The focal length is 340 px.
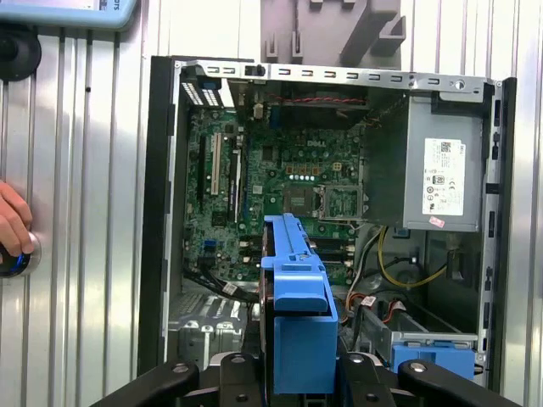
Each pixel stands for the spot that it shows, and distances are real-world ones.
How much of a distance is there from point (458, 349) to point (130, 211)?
449 millimetres

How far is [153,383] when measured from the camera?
0.319 feet

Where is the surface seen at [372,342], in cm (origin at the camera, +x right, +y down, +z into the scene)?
(12.0, 15.6, 38.8)

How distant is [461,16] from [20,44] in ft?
2.143

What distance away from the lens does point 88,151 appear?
494 millimetres

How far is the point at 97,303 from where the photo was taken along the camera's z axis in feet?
1.624

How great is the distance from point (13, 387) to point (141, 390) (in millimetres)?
565

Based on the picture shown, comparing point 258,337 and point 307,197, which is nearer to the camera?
point 258,337

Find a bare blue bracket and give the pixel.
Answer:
[433, 357]

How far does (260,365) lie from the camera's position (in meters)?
0.112

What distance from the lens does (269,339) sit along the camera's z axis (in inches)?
4.62

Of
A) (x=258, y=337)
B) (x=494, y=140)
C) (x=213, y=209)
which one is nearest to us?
(x=258, y=337)

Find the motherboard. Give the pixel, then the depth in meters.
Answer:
(288, 187), 0.479 meters

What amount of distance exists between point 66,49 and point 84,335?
1.394ft

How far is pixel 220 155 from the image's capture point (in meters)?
0.470

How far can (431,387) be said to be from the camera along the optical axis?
0.327ft

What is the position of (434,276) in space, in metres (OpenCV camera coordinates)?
(0.210, 0.088, 0.424)

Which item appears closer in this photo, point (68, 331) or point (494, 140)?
point (494, 140)

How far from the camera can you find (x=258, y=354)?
0.119 metres
